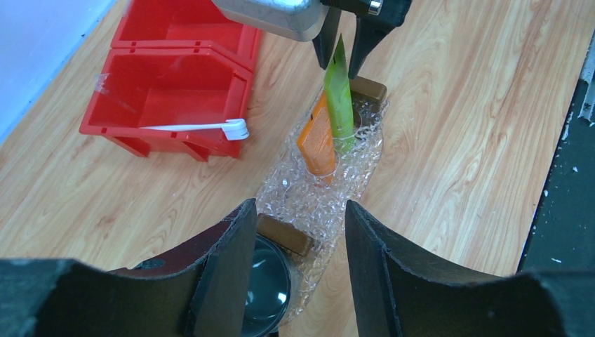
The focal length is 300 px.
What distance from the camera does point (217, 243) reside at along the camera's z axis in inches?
3.59

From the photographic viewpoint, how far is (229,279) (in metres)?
0.091

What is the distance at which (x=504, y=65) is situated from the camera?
1.269ft

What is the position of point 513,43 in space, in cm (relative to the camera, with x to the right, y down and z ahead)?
(27.7, -16.8, 39.4)

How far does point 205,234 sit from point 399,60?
39.3 centimetres

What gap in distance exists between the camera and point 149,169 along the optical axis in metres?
0.413

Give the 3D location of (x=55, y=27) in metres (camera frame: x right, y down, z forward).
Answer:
(-0.409, -0.238, 0.495)

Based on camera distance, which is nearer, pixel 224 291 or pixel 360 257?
pixel 224 291

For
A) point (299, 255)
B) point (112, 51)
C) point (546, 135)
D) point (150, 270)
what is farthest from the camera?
point (112, 51)

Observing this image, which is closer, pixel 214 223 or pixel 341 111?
pixel 341 111

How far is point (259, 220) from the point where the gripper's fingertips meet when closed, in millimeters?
144

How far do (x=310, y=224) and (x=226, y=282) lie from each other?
10.73 inches

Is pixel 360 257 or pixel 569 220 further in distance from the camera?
pixel 569 220

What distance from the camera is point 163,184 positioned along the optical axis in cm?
40.3

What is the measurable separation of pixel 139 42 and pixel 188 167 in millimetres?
168

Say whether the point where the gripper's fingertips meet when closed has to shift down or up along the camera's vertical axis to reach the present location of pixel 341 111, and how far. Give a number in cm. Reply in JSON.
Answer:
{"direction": "up", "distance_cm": 7.2}

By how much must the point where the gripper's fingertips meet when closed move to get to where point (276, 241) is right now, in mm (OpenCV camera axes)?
(-23, 46, 126)

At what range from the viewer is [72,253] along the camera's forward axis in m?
0.390

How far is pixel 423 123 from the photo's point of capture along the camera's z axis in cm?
37.8

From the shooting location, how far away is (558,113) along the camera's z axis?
0.358m

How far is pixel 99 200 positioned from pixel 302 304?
0.305 meters

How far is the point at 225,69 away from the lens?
384 mm

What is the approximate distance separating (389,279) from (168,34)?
532mm

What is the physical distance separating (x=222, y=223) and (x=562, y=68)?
465 mm

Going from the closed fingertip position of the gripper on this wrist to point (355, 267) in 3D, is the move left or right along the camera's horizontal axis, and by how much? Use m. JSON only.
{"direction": "right", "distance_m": 0.022}

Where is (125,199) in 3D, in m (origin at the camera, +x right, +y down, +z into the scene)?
(-0.238, 0.037, 0.404)

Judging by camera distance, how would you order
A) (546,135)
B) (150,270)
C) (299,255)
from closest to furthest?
1. (150,270)
2. (299,255)
3. (546,135)
